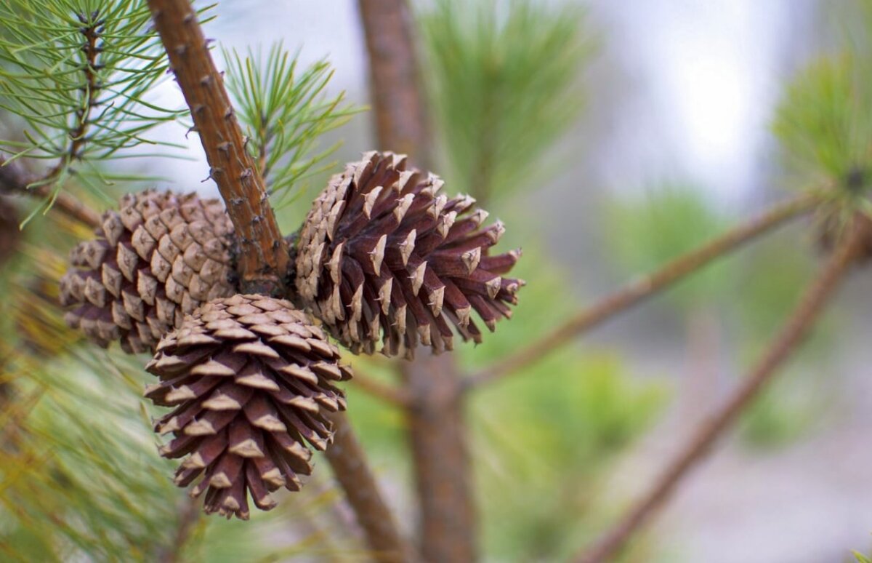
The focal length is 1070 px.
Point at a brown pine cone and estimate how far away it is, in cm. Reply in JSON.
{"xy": [401, 260], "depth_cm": 27.7}
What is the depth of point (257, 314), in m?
0.266
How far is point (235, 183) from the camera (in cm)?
26.9
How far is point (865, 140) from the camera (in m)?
0.434
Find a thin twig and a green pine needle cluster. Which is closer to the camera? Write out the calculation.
Thin twig: at (645, 289), depth: about 46.5 cm
Green pine needle cluster: at (285, 115), depth: about 30.8 cm
Comparison: 30.8 < 46.5
Closer: green pine needle cluster
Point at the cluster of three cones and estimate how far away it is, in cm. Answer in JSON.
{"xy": [269, 341], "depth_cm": 25.9}
